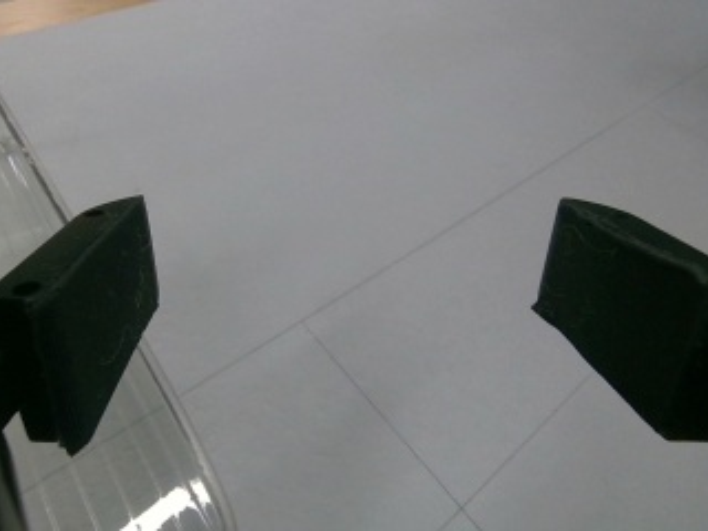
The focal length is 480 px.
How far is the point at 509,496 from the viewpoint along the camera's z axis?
173 mm

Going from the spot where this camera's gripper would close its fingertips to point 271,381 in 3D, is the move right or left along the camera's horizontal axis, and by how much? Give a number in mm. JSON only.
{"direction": "left", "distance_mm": 29}

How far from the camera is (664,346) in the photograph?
0.252ft

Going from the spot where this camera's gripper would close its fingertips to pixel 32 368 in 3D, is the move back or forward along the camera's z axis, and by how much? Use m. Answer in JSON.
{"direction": "back", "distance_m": 0.043}

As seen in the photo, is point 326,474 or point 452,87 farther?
point 452,87

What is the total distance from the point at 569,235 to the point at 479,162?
0.204 m

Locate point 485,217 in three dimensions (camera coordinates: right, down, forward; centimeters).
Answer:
(6.9, -2.5, 26.0)

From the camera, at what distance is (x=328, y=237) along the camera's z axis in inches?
9.29

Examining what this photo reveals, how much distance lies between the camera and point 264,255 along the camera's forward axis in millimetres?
224

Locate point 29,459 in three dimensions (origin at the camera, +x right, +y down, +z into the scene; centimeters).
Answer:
(-11.0, 6.6, 15.4)

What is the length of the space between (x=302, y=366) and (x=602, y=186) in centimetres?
21.2

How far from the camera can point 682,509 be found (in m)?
0.180

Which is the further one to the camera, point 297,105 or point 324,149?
point 297,105

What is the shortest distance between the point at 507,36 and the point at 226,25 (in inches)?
8.78

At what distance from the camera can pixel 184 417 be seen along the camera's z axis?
0.172 metres

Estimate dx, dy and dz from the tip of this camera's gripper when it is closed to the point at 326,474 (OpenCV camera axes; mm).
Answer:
(-7, 78, 60)

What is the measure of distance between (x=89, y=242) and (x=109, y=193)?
0.587 ft

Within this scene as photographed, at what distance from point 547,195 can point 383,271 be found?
0.378 feet

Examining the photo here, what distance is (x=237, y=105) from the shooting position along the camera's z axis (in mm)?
292

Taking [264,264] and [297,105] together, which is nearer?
[264,264]

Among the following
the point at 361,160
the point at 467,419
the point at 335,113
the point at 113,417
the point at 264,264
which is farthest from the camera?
the point at 335,113

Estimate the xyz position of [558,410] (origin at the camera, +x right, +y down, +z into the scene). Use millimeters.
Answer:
(81, 58, 197)

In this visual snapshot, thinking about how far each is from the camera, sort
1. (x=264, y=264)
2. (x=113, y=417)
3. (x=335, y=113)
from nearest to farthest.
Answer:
(x=113, y=417) → (x=264, y=264) → (x=335, y=113)

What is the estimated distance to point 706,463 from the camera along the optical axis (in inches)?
7.58

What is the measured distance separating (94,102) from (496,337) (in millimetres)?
261

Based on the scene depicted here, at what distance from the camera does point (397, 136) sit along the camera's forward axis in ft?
0.966

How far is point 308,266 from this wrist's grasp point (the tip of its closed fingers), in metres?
0.117
